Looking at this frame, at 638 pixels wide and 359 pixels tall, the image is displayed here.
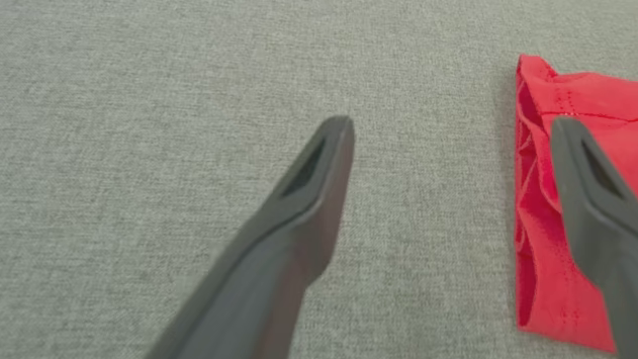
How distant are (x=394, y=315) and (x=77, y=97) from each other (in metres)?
0.143

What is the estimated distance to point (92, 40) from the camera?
0.227 meters

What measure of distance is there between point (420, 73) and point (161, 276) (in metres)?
0.136

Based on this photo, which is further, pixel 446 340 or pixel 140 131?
pixel 140 131

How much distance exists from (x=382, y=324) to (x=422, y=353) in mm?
15

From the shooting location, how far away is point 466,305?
166 mm

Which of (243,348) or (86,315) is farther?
(86,315)

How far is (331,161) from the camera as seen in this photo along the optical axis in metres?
0.095

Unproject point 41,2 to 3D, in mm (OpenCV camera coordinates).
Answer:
(-123, -80, 242)

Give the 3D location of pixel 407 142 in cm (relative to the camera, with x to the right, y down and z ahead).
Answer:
(3.6, -1.5, 20.3)

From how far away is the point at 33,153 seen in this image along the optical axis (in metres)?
0.191

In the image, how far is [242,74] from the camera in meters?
0.220

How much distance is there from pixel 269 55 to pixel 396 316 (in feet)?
0.419

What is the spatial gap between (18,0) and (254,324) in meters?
0.233

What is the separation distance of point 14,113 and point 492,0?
0.240m

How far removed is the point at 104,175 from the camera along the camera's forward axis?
187mm

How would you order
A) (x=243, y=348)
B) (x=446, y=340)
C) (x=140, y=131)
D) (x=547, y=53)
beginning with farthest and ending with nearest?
(x=547, y=53), (x=140, y=131), (x=446, y=340), (x=243, y=348)

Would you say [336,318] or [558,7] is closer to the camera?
[336,318]

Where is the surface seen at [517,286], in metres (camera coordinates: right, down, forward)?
(0.068, 0.038, 0.169)

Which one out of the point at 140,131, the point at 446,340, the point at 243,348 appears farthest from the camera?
the point at 140,131

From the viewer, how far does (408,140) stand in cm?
20.4

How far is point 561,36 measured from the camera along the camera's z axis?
10.17 inches

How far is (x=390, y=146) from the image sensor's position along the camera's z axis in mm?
201
